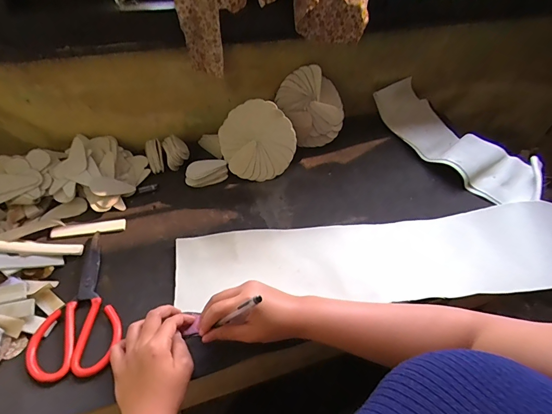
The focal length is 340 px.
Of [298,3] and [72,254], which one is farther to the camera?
[298,3]

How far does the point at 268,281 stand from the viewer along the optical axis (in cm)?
49.0

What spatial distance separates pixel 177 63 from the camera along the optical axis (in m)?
0.574

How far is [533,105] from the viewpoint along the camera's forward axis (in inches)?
37.97

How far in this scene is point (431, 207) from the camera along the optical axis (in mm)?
605

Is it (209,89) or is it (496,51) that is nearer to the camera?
(209,89)

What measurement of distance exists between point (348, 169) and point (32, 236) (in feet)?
1.764

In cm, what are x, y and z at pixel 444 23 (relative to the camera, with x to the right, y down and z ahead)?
(33.6, -36.6, 67.5)

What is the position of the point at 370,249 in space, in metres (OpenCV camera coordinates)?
(0.155, 0.071, 0.558)

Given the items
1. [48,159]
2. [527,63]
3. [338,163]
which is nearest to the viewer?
[48,159]

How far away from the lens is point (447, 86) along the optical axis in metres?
0.910

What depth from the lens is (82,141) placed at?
57.3 cm

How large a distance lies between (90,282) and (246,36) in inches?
19.51

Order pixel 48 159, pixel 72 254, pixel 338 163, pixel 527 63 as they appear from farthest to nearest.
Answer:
pixel 527 63
pixel 338 163
pixel 48 159
pixel 72 254

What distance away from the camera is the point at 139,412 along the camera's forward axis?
33.8cm

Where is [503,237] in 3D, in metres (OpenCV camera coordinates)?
(0.361, 0.048, 0.539)

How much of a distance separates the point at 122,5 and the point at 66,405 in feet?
1.815

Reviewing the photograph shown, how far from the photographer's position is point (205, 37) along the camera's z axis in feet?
1.863

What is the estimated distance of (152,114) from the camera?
63.8cm

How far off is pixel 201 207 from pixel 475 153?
1.776ft

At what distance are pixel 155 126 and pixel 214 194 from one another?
188 mm

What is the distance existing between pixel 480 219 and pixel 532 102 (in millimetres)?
637
